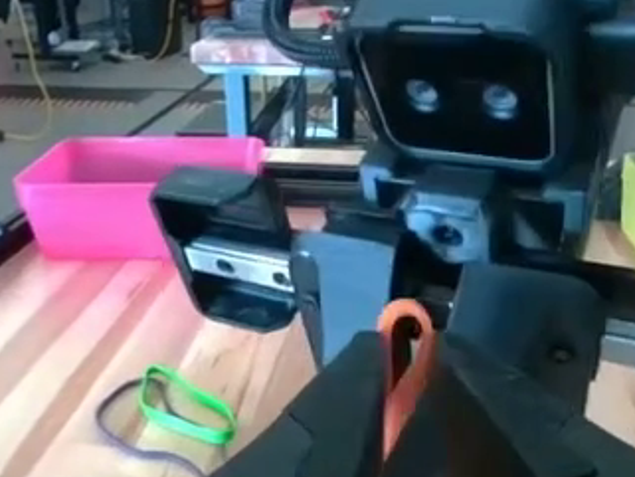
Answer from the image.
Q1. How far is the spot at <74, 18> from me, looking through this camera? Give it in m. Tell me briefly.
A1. 5.58 metres from the camera.

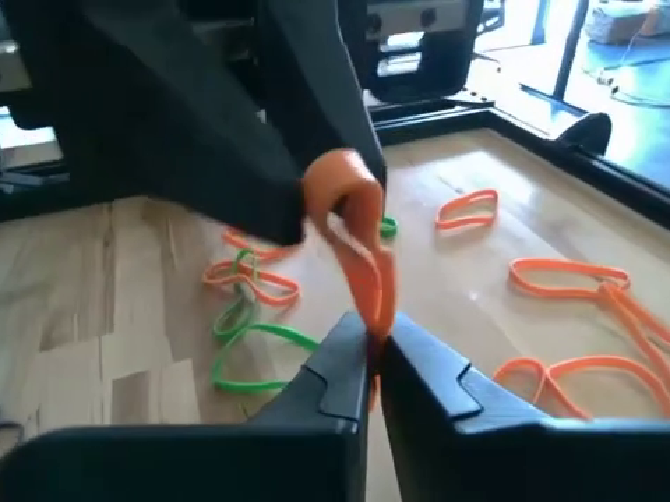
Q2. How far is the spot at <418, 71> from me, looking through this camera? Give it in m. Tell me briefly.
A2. 0.16 metres from the camera.

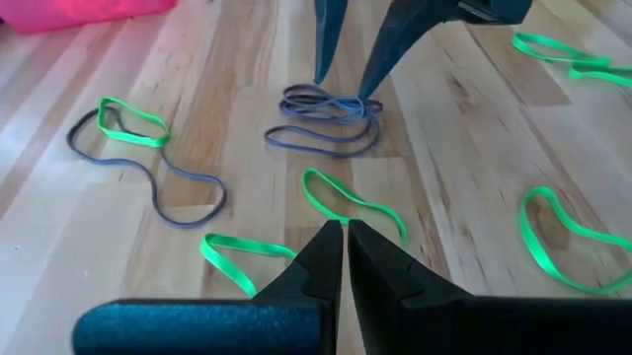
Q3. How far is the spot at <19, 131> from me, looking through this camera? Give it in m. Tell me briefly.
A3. 0.24 metres from the camera.

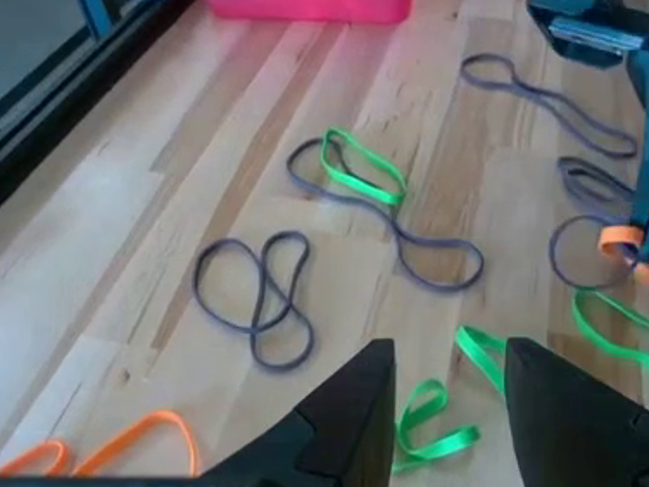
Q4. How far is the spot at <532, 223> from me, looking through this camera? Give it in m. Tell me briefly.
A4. 0.30 metres from the camera.

